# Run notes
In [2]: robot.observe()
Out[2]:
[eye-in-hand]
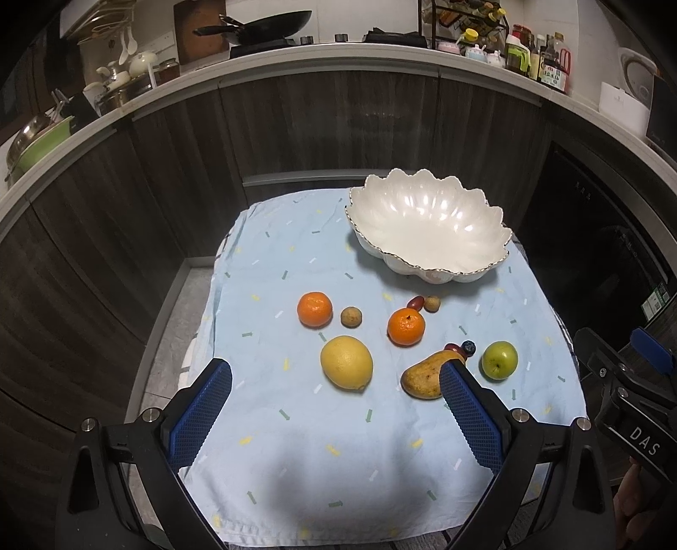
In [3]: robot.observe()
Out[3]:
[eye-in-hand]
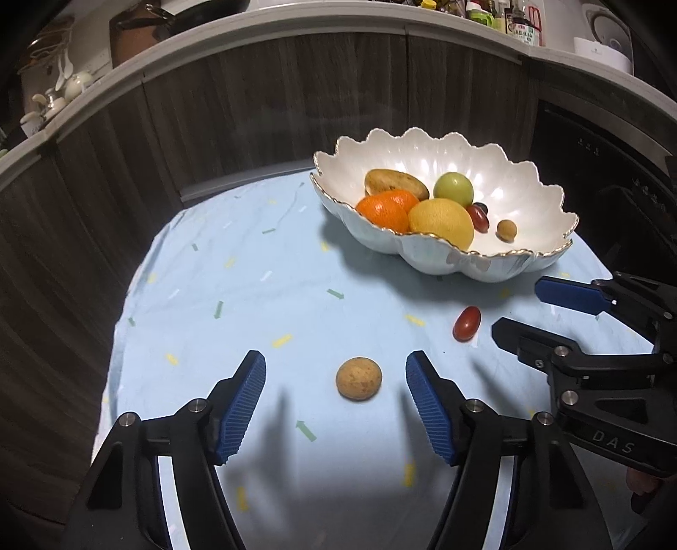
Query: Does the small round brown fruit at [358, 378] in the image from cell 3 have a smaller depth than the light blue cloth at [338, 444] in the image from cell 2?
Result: yep
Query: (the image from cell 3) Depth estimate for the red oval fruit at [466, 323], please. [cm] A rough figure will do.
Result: 17 centimetres
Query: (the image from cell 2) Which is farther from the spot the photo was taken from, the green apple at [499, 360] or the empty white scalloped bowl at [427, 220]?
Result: the empty white scalloped bowl
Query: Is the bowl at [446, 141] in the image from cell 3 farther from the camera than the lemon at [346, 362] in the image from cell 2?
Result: yep
